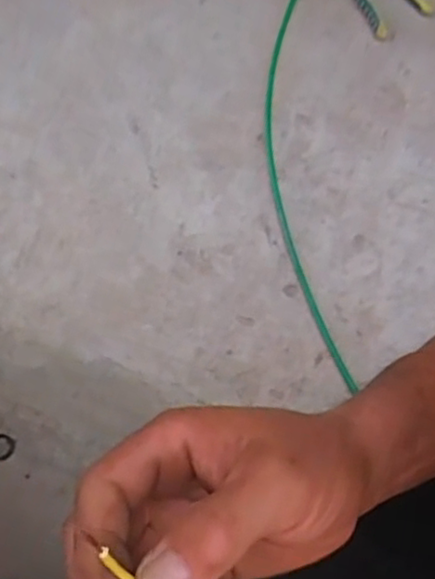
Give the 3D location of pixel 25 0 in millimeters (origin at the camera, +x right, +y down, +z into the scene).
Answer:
(-286, -430, 1048)

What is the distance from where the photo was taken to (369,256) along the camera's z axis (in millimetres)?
865

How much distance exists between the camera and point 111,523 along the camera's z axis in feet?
0.765

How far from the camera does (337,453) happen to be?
258mm

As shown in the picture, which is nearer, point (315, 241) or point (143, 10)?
point (315, 241)

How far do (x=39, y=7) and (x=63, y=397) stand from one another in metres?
0.593

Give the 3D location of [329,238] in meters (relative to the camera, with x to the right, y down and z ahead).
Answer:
(0.146, -0.066, 0.879)

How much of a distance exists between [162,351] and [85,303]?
0.118 metres

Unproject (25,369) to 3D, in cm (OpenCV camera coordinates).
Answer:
(-24.7, 10.4, 87.7)

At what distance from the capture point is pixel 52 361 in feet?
2.838

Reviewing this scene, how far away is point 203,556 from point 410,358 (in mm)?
166

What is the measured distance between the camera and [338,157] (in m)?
0.914

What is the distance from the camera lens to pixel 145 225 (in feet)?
2.966

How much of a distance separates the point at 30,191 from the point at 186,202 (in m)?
0.212

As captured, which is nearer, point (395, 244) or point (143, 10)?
point (395, 244)

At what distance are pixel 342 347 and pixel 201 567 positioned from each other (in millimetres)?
628

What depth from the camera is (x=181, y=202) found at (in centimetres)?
90.7

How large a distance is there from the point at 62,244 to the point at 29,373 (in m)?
0.171

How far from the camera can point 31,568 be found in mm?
809

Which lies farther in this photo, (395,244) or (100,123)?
(100,123)

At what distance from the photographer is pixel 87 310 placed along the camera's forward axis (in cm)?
86.7
